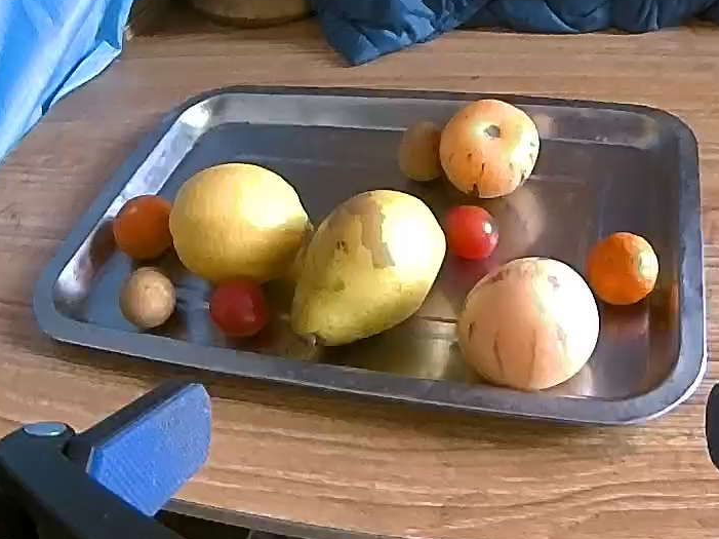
Q1. If this image were split down the middle into two tiles, which tile would lack the pale striped fruit @ (529, 321), right or left?
A1. left

Q2. If a cover slid in from the right edge of the image, would the pale striped fruit @ (529, 321) be hidden before or after the pear?
A2. before

Q3. Would the lemon have to shift right in the image to move horizontally toward the pear?
A3. yes

Q4. Rotate this image 180 degrees: would the lemon then appear lower than the pale striped fruit @ (529, 321)?
A4. yes

Q5. If paint floods the photo upward from the bottom, does the lemon stay clear of it longer than the pale striped fruit @ (529, 321)?
A5. yes

